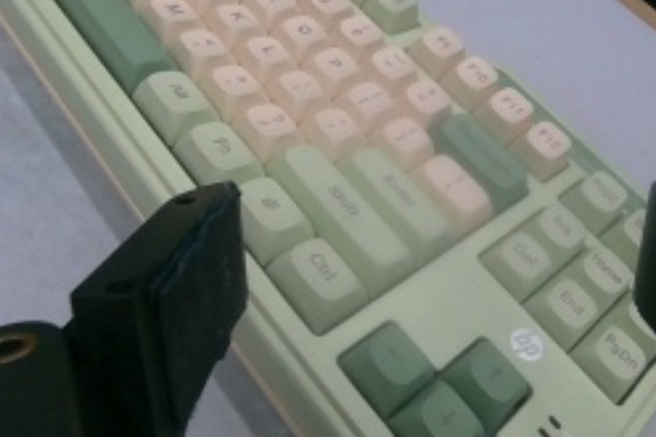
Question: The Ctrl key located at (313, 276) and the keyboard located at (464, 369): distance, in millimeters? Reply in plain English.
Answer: The segment joining the Ctrl key located at (313, 276) and the keyboard located at (464, 369) has a length of 45 millimeters.

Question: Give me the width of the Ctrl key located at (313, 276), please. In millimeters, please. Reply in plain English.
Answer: The Ctrl key located at (313, 276) is approximately 18 millimeters in width.

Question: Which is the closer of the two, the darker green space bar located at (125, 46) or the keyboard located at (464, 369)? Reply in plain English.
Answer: Of the darker green space bar located at (125, 46) and the keyboard located at (464, 369), the shallower in depth is the keyboard.

